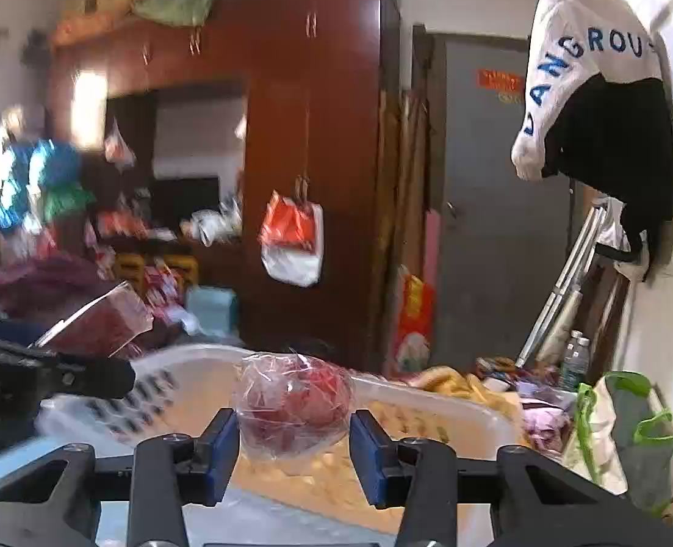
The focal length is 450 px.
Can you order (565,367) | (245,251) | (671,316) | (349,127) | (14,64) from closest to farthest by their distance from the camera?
(671,316)
(565,367)
(349,127)
(245,251)
(14,64)

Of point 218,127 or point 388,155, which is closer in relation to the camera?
point 388,155

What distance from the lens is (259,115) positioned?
244.4cm

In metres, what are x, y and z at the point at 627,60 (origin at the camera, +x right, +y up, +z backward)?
(0.814, 0.602, -0.970)

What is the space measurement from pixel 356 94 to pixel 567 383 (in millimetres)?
1724

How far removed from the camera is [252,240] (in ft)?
8.312

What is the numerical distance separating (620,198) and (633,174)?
74 millimetres

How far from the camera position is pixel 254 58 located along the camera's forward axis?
2.407m

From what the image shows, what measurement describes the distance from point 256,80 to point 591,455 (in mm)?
2446

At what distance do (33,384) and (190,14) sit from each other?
9.722 ft

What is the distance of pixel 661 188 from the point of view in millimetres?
938

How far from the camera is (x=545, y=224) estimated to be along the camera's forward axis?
237.5cm

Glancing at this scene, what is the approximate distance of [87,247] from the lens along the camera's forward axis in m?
2.777

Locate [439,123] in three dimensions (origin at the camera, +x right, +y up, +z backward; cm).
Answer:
(60.7, 88.3, -252.8)

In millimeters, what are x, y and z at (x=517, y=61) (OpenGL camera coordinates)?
(1062, 1230, -2288)

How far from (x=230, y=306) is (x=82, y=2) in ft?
9.098

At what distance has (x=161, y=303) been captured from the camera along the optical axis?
2.479m

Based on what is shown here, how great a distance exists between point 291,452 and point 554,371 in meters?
1.634

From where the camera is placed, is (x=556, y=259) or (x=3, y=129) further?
(x=3, y=129)

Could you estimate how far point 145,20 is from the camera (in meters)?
2.584

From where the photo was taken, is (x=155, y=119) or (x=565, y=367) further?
(x=155, y=119)

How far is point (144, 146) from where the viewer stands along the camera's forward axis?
122.96 inches

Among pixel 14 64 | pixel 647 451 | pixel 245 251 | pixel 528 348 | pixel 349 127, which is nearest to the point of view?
pixel 647 451
